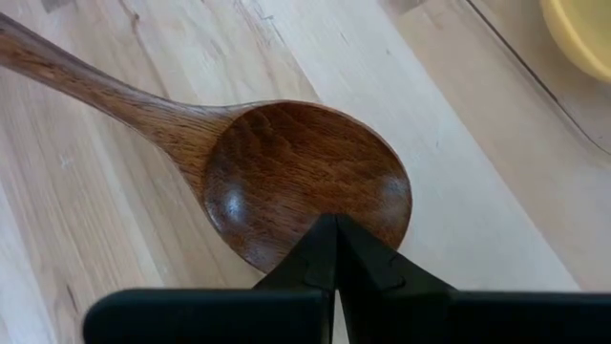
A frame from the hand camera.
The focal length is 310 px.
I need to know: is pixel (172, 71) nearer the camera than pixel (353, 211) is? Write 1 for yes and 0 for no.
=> 0
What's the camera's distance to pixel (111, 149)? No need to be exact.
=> 12 cm.
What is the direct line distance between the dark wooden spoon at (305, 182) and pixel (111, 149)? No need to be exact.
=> 8 cm.
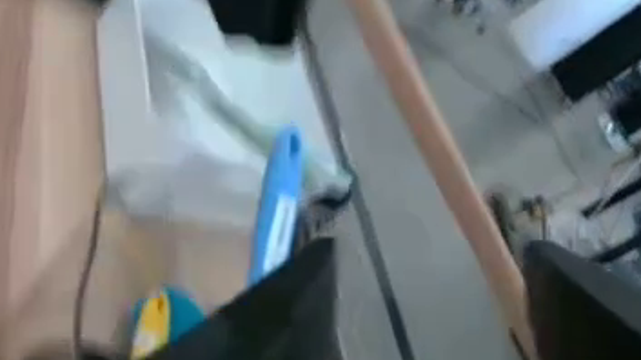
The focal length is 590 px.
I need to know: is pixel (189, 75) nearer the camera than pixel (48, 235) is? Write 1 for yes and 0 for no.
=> 0
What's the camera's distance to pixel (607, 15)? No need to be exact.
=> 497 cm.
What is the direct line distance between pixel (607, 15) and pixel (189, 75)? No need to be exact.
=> 543 cm.
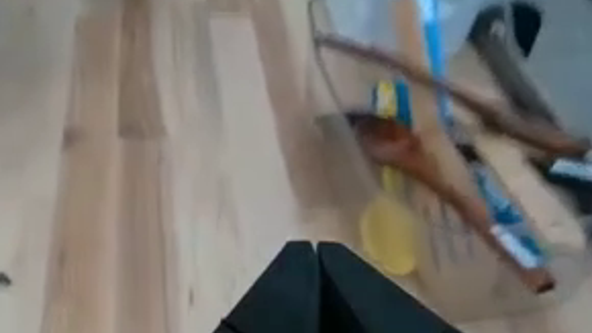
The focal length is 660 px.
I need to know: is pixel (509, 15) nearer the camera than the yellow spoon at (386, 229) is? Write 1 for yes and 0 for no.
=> 0
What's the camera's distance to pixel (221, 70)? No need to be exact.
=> 61 cm.
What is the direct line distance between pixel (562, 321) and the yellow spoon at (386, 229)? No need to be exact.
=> 13 cm.
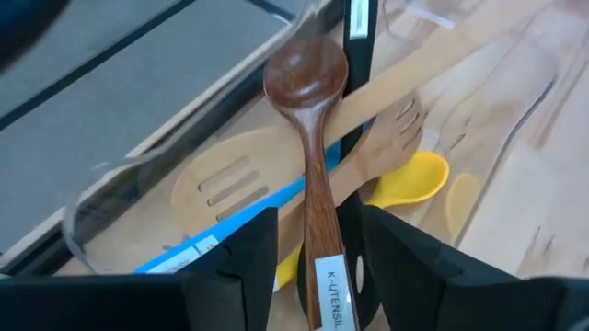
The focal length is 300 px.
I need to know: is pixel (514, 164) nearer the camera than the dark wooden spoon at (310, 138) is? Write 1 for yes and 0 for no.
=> 0
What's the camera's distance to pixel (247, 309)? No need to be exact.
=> 6 cm.
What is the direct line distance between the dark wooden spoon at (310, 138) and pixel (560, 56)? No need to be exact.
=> 33 cm.
